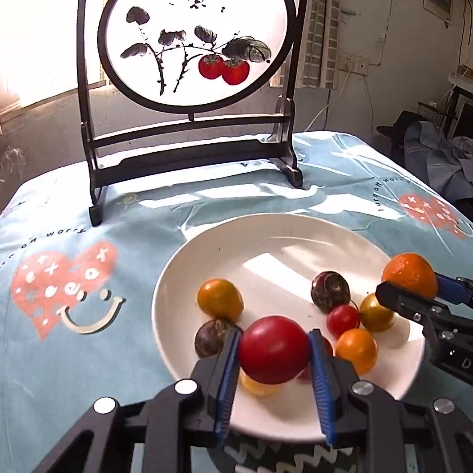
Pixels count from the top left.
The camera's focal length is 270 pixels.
From where the picture was taken, the red tomato seen at (274, 348) is about 103 mm away.
The real-world width of the red tomato seen at (274, 348) is close to 29 mm.
Comparing the plate seen at (272, 256) with the big mandarin seen at (410, 272), the nearer to the camera is the big mandarin.
